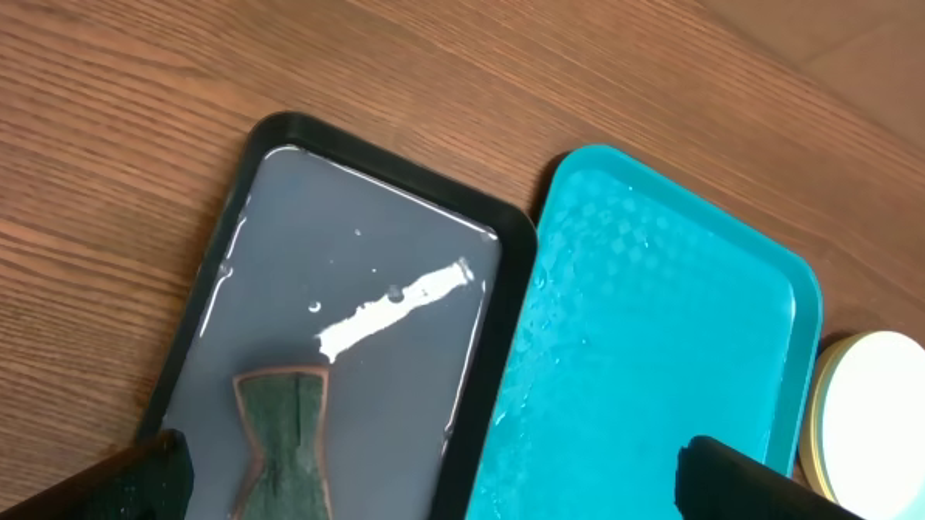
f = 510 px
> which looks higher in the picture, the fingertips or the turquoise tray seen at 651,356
the turquoise tray seen at 651,356
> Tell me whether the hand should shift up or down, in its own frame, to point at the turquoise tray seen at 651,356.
down
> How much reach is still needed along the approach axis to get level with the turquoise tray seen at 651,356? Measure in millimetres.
260
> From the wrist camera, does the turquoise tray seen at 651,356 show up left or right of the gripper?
right
